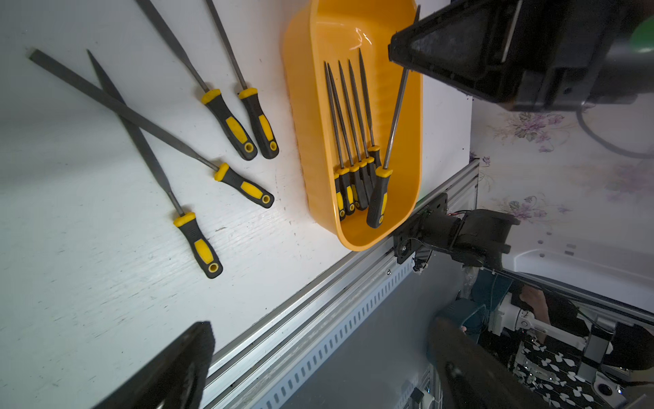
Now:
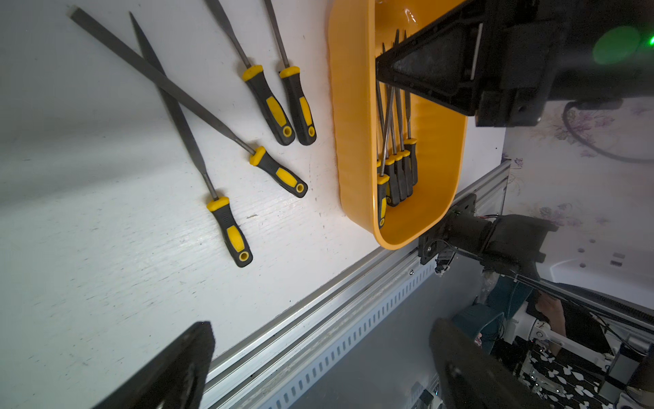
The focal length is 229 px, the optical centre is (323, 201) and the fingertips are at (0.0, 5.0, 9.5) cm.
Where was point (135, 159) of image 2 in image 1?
[99, 183]
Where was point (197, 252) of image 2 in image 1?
[166, 267]
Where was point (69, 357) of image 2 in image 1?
[39, 379]
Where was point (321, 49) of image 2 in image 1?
[279, 70]
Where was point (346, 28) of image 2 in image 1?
[296, 51]
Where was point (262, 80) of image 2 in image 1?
[221, 103]
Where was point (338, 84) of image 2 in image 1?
[296, 101]
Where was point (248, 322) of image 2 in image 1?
[223, 332]
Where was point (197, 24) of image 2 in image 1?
[154, 56]
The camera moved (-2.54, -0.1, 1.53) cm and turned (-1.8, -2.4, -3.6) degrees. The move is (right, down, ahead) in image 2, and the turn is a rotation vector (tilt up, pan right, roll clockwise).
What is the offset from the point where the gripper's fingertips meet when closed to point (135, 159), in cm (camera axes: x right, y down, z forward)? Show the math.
In image 1: (99, 183)
Lens distortion: small
Corrected for the turn = (99, 183) rotated by (1.8, 2.4, 3.6) degrees = (118, 163)
Shift in x = 118 - 135 = -17 px
Pixels from centre = 118 - 323 = -205 px
Depth = (focal length · move right - pixels from centre · move ahead) / shift = (229 · (-2.54) - (-205) · 1.53) / (-17) = (-581.66 - (-313.65)) / (-17) = -268.01 / (-17) = 15.8 cm
Right of the camera ≈ -13.0 cm
Down from the camera ≈ -2.7 cm
Offset = (right, down, depth) - fingertips = (-13.0, -2.7, 15.8) - (0.0, 5.0, 9.5) = (-13.0, -7.7, 6.3) cm
Between the fingers? no
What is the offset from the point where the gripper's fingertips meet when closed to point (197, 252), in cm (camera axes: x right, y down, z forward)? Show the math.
In image 1: (166, 267)
Lens distortion: small
Corrected for the turn = (166, 267) rotated by (1.8, 2.4, 3.6) degrees = (177, 248)
Shift in x = 177 - 197 = -20 px
Pixels from centre = 177 - 323 = -146 px
Depth = (focal length · move right - pixels from centre · move ahead) / shift = (229 · (-2.54) - (-146) · 1.53) / (-20) = (-581.66 - (-223.38)) / (-20) = -358.28 / (-20) = 17.9 cm
Right of the camera ≈ -9.8 cm
Down from the camera ≈ 3.7 cm
Offset = (right, down, depth) - fingertips = (-9.8, 3.7, 17.9) - (0.0, 5.0, 9.5) = (-9.8, -1.3, 8.4) cm
Between the fingers? no
